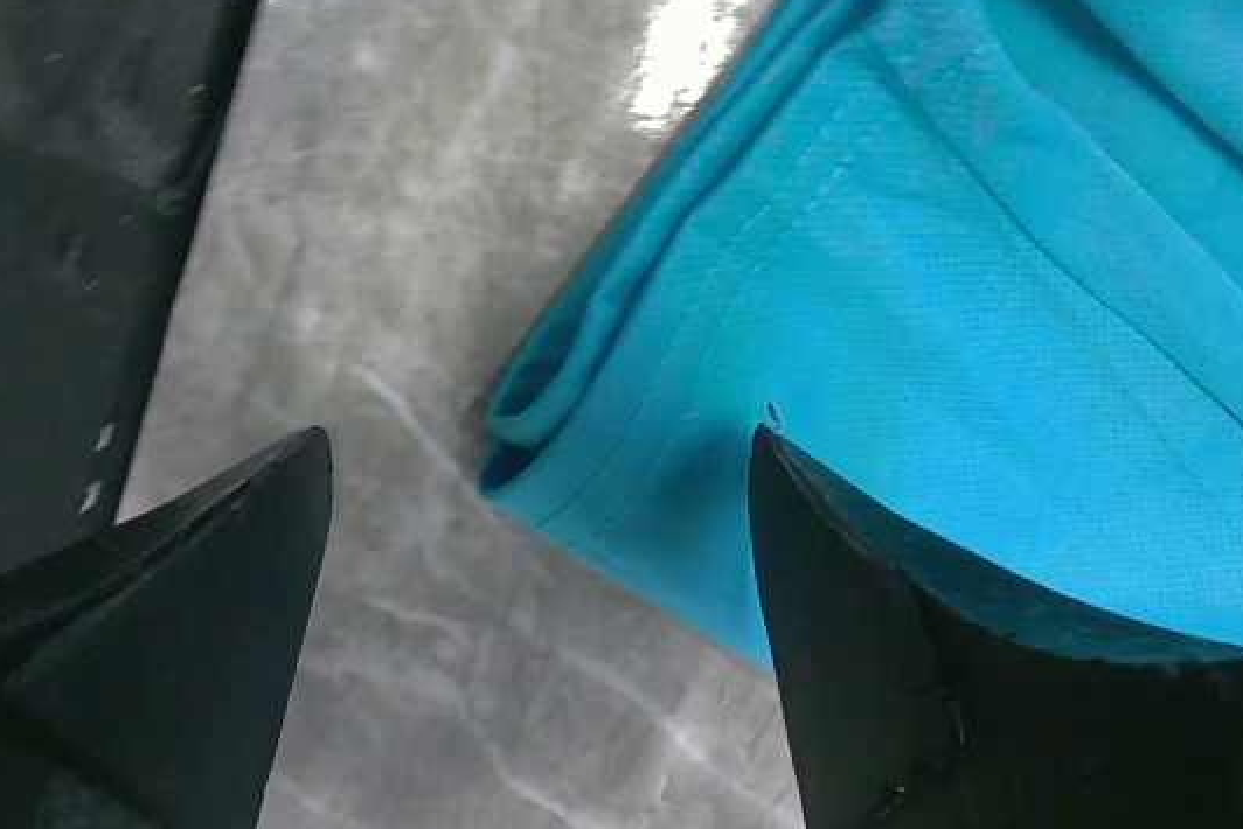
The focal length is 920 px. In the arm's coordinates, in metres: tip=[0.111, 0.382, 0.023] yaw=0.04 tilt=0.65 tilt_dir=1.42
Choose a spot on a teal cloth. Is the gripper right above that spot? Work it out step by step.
Teal cloth: pixel (966, 234)
Going straight down, the gripper lands at: (534, 454)
Offset right in the image ≈ 0.077 m
Offset up in the image ≈ 0.034 m
Image right, in the arm's axes = (cos(yaw), sin(yaw)) = (cos(0.04), sin(0.04)) = (0.999, 0.040)
Image up, in the arm's axes = (-sin(yaw), cos(yaw)) = (-0.040, 0.999)
Move = offset right · image right + offset up · image up = 0.077 · (0.999, 0.040) + 0.034 · (-0.040, 0.999) = (0.076, 0.037) m
Goal = tip + move = (0.111, 0.382) + (0.076, 0.037) = (0.187, 0.419) m
Distance to move = √(0.076² + 0.037²) = 0.085 m
Lined up (within 0.02 m)? 0.085 ≥ 0.02, so no
